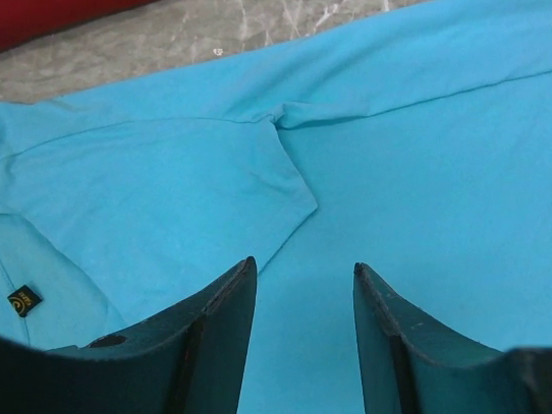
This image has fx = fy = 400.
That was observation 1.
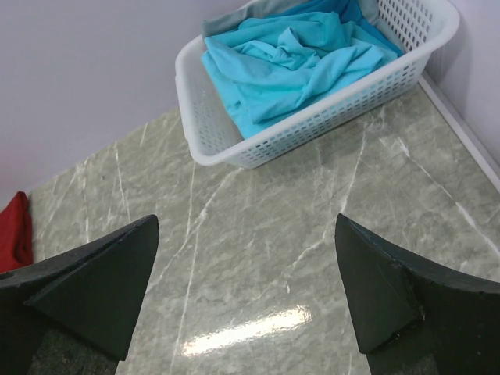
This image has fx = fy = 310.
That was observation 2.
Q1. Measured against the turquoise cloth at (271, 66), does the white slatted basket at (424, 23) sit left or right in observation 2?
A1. right

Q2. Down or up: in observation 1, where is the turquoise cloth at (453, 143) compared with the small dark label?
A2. up

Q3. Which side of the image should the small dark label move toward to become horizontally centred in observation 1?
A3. right

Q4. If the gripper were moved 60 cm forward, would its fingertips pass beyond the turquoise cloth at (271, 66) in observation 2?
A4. yes

